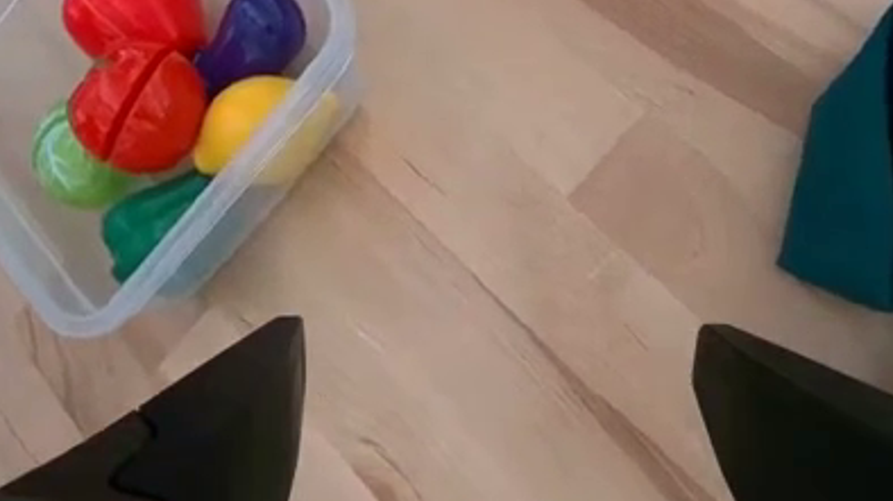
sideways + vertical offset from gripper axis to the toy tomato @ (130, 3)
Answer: Left: 5.4 inches, up: 1.5 inches.
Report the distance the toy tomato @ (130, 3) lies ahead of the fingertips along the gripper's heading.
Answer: 8.9 inches.
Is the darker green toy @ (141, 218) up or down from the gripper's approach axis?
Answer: Down.
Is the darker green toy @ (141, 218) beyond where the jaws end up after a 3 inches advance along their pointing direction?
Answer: Yes.
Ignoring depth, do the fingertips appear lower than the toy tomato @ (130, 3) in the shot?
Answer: Yes.
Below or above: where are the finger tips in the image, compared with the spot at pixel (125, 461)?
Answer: Above.
